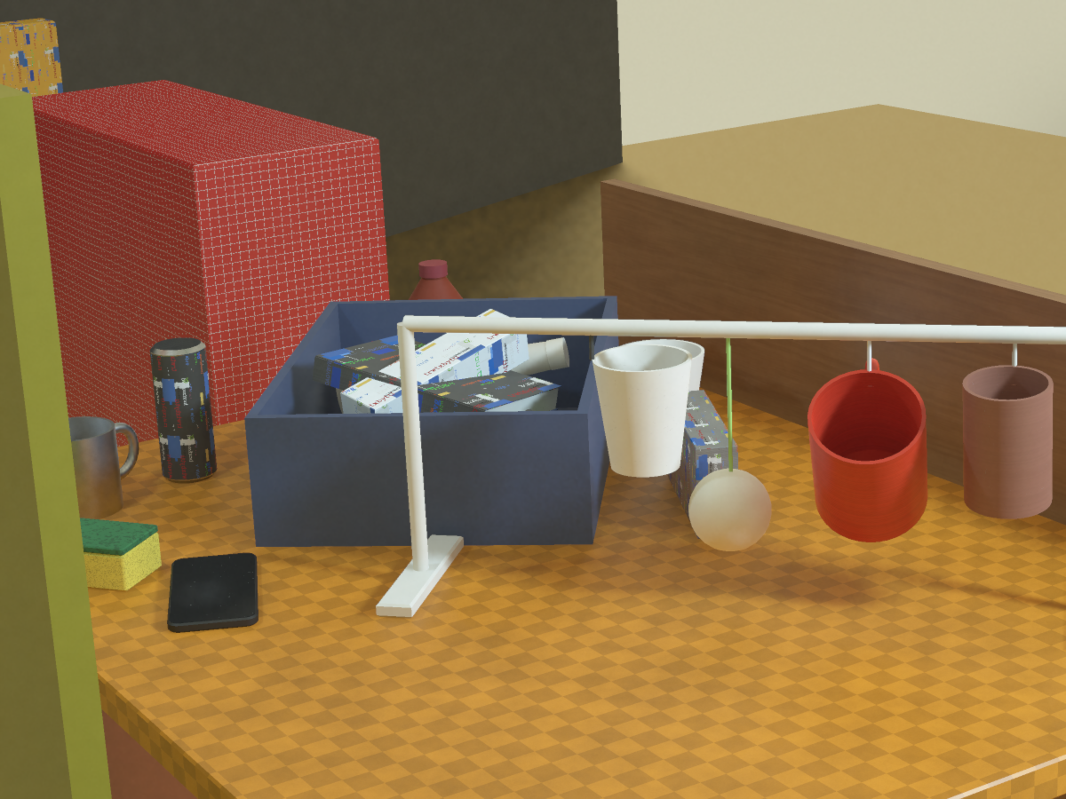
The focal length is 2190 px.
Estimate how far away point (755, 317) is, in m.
2.29
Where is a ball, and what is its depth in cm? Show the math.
Pixel: (729, 510)
Endpoints: (688, 510), (771, 510)
Size in pixels = 771 - 688 = 83 px
Real size ~ 6.6 cm
Distance from the camera = focal length * real size / size in pixels = 2190 * 6.6 / 83 = 174.1 cm
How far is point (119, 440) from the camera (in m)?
3.55
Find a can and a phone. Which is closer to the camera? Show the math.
Can: at (183, 409), depth ~ 209.0 cm
Phone: at (213, 593), depth ~ 181.7 cm
Depths: 181.7 < 209.0
Closer: phone
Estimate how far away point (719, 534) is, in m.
1.74
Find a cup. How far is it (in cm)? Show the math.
Pixel: (643, 406)
Endpoints: (642, 344), (642, 476)
Size in pixels = 476 - 344 = 132 px
Real size ~ 11.2 cm
Distance from the camera = focal length * real size / size in pixels = 2190 * 11.2 / 132 = 185.8 cm
